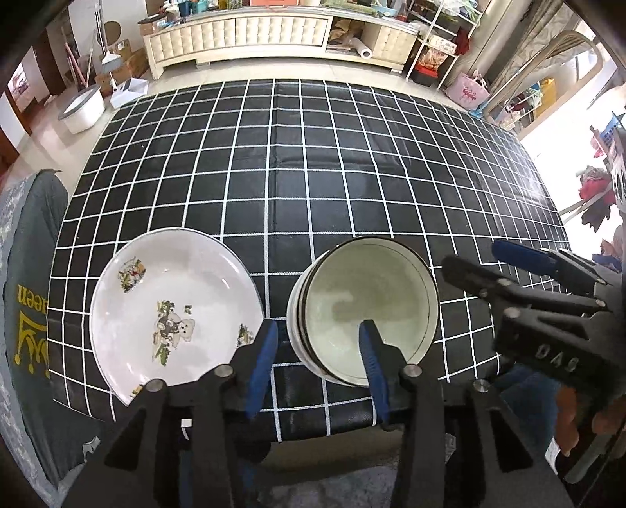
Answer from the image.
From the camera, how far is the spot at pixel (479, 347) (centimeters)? About 25.7 cm.
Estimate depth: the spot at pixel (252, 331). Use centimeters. About 18.9 cm.
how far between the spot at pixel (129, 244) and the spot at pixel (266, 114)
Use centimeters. About 28.6 cm.
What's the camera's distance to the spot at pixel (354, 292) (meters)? About 0.186 m.
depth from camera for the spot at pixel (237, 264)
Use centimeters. About 20.0 cm.
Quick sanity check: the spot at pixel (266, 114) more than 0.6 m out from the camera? No.
